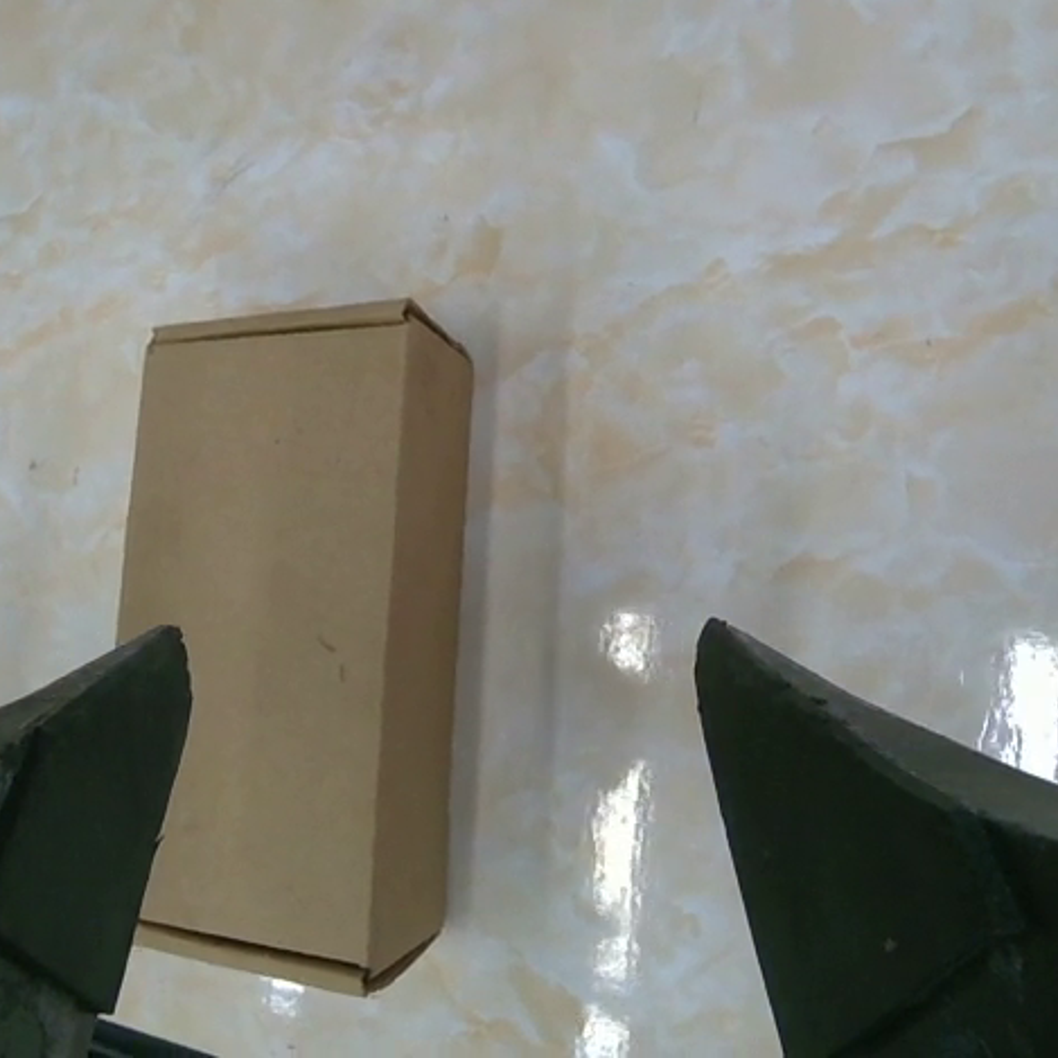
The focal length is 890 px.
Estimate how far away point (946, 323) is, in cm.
24.5
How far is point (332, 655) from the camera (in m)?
0.239
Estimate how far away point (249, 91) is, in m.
0.344
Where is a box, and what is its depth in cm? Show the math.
Location: (298, 483)
Opposite edges: (272, 973), (305, 313)
Size in the image = sqrt((305 - 272)**2 + (973 - 313)**2) = 661 px
Actual size ~ 18.2 cm
Depth = focal length * actual size / size in the image = 890 * 18.2 / 661 = 24.5 cm
